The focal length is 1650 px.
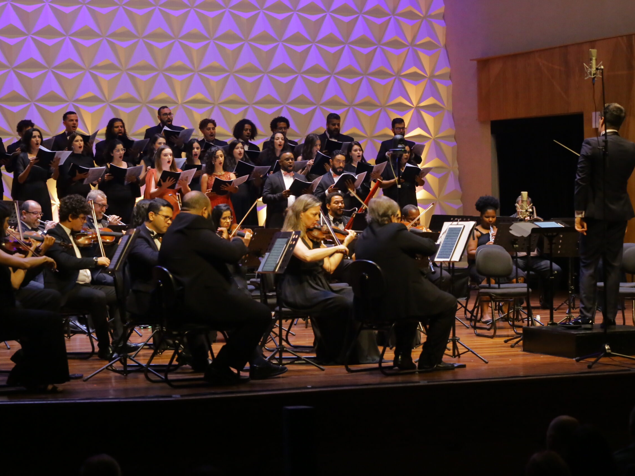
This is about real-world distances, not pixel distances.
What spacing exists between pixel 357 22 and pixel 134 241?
473 inches

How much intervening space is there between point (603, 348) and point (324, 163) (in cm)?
682

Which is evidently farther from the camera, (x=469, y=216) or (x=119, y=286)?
(x=469, y=216)

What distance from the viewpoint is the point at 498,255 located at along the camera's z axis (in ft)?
43.5

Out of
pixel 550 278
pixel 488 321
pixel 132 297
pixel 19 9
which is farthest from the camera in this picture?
pixel 19 9

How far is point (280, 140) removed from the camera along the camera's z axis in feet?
56.7

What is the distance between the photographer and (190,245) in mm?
8848

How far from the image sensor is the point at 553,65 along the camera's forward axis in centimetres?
1989

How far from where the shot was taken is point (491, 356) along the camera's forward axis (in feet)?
36.0

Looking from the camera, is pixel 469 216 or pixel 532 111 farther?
pixel 532 111

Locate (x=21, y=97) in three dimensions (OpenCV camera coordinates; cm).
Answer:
(-343, -162, 1913)

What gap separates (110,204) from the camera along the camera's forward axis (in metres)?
15.7

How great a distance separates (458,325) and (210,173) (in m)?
2.80

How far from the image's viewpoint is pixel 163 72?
20.2 meters

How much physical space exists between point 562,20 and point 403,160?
3.35m

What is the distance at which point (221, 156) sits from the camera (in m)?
15.6

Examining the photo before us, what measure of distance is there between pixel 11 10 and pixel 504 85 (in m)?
6.27

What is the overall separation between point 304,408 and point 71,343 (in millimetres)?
6708

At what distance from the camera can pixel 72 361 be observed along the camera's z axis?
36.9ft

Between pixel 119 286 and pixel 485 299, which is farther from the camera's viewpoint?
pixel 485 299

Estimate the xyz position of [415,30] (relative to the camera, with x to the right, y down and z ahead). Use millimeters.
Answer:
(1321, -2787, 22173)

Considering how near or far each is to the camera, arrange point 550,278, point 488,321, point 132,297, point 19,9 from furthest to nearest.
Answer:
1. point 19,9
2. point 488,321
3. point 550,278
4. point 132,297

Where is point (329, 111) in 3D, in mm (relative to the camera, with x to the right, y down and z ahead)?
(158, -1641, 21501)
